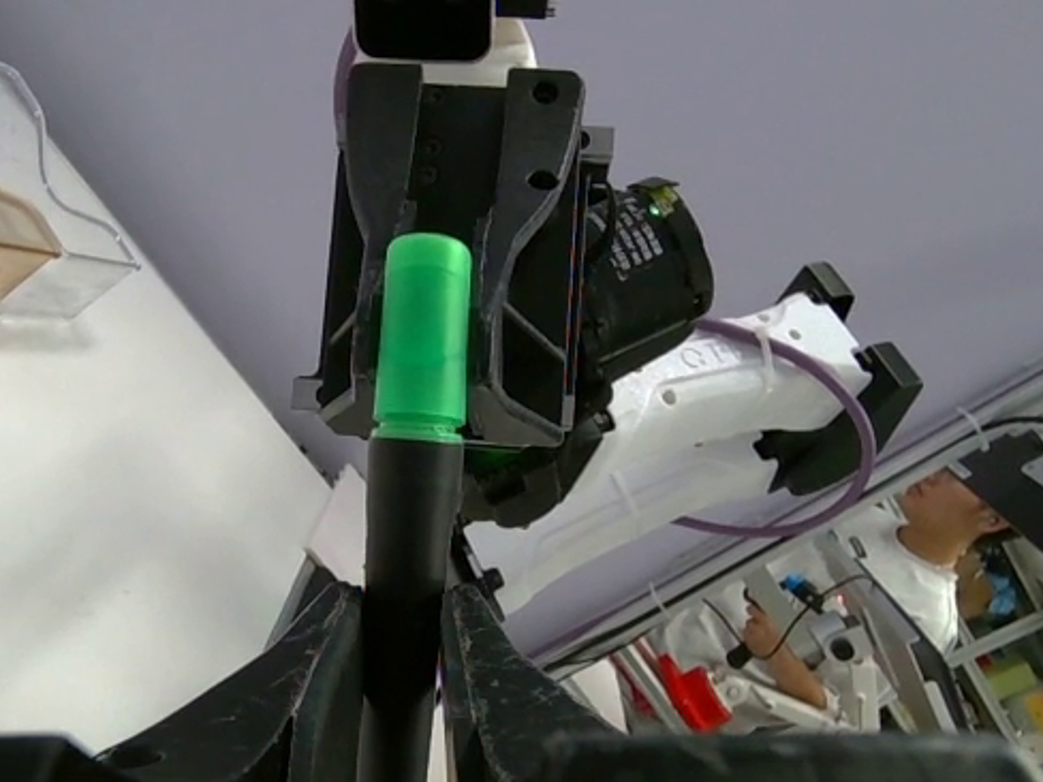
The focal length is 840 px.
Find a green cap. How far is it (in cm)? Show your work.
Location: (424, 319)
Opposite edges: (417, 439), (433, 235)
Span in pixels = √((433 − 417)² + (439 − 235)²) = 205 px
Physical span ≈ 3.4 cm
Depth = focal length × physical span ÷ span in pixels = 840 × 3.4 ÷ 205 = 13.9 cm
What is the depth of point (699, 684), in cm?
150.8
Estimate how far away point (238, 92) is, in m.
0.710
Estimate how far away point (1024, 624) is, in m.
3.771
